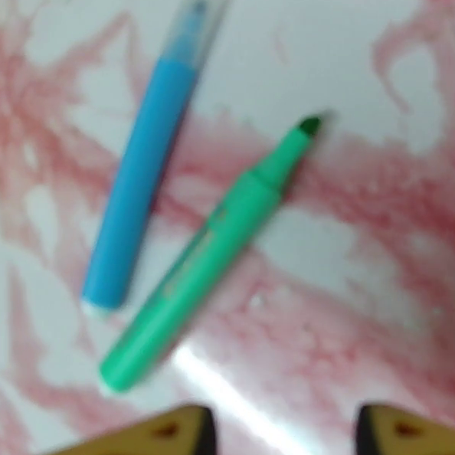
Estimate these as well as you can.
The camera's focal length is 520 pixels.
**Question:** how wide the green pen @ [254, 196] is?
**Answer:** 0.6 inches

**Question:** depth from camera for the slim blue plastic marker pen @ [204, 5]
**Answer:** 7.1 inches

